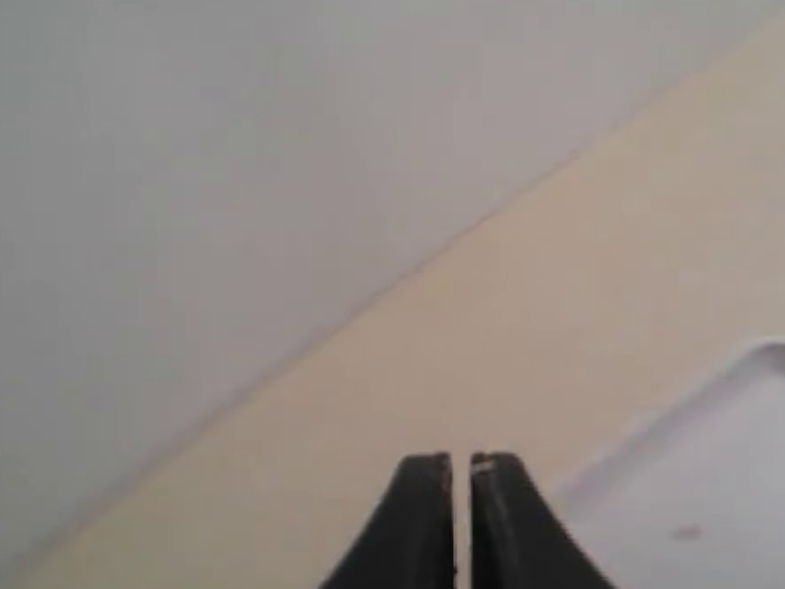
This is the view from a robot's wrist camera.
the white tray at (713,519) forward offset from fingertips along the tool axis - 0.23 m
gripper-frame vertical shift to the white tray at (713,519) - down 0.16 m
